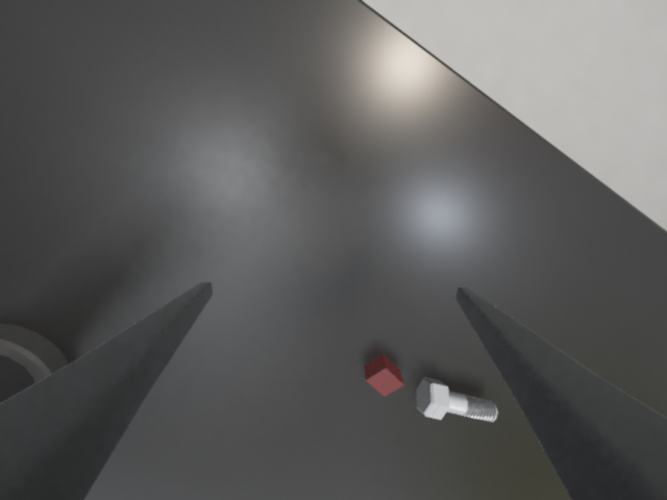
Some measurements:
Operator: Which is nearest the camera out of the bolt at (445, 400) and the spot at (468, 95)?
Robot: the spot at (468, 95)
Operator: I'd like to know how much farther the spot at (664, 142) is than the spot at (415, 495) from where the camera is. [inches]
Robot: 27.4 inches
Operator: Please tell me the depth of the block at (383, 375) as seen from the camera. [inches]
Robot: 11.0 inches
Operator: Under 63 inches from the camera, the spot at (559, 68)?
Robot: yes
